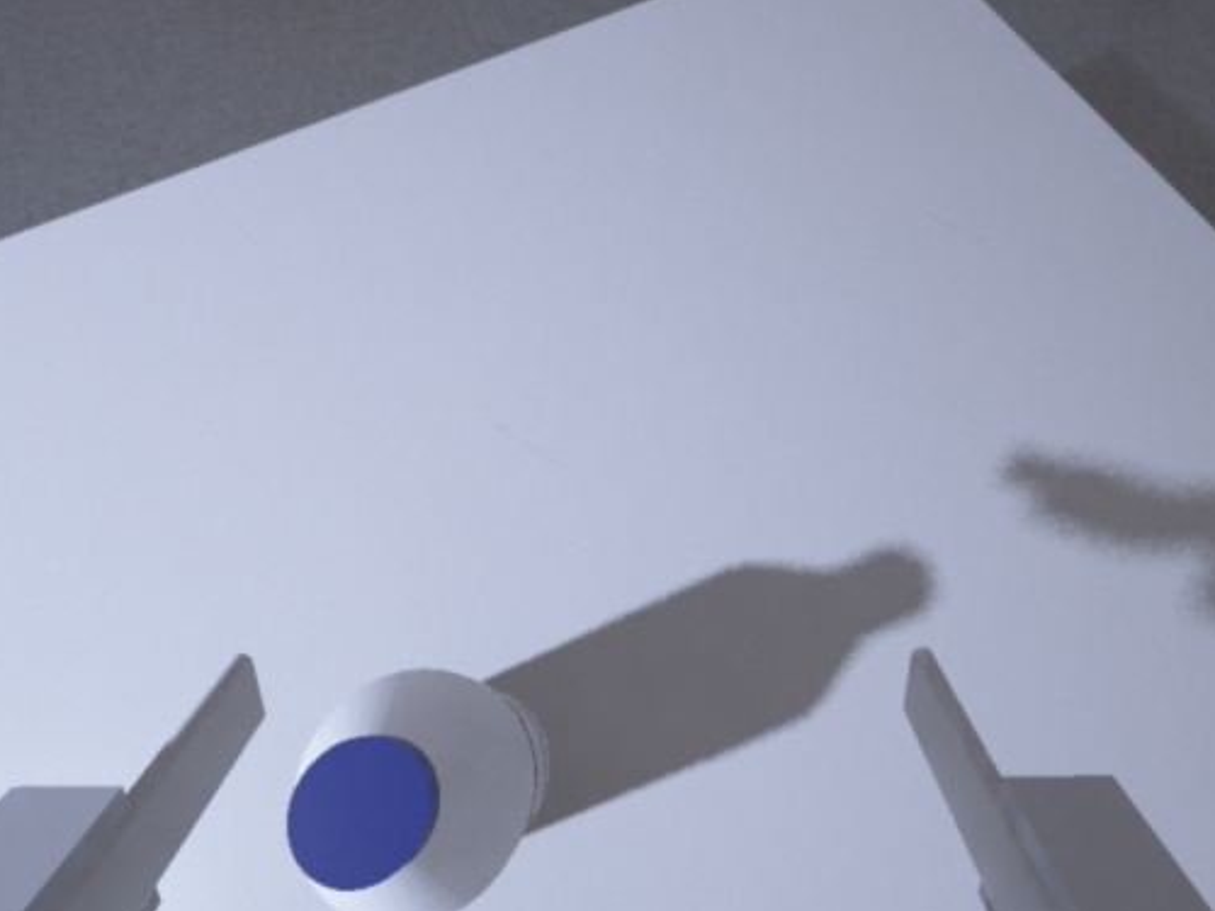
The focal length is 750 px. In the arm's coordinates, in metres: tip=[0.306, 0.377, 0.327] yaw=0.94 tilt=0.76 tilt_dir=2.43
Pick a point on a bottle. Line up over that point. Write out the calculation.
Bottle: pixel (397, 795)
Going straight down, the gripper lands at: (583, 712)
Offset right in the picture ~ -0.040 m
Offset up in the picture ~ -0.019 m
Picture right, in the arm's axes = (cos(yaw), sin(yaw)) = (cos(0.94), sin(0.94)) = (0.590, 0.808)
Picture up, in the arm's axes = (-sin(yaw), cos(yaw)) = (-0.808, 0.590)
Move = offset right * picture right + offset up * picture up = -0.040 * (0.590, 0.808) + (-0.019) * (-0.808, 0.590) = (-0.008, -0.044) m
Goal = tip + move = (0.306, 0.377) + (-0.008, -0.044) = (0.298, 0.333) m
Distance to move = sqrt((-0.008)**2 + (-0.044)**2) = 0.045 m
Lined up already (within 0.02 m)? 0.045 >= 0.02, so no
